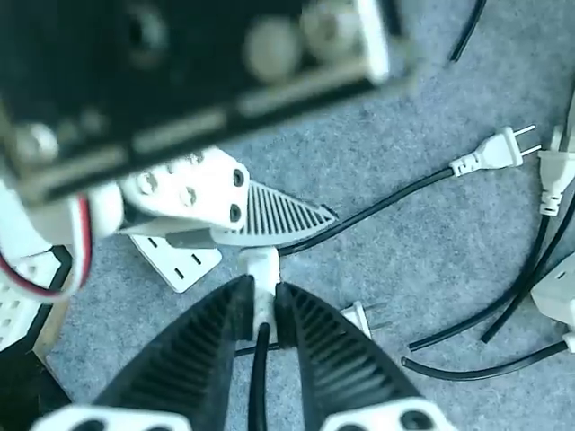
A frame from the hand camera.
Checking: how far is the spot at (469,294) from my camera right now? 0.249 m
What is the Euclidean distance between the white plug @ (260,267) and the spot at (427,39)? 0.178 m
how far away is the spot at (399,175) from the white outlet socket @ (175,262) 0.137 m
Find the distance between the white outlet socket @ (175,262) and the camera. 0.217 m
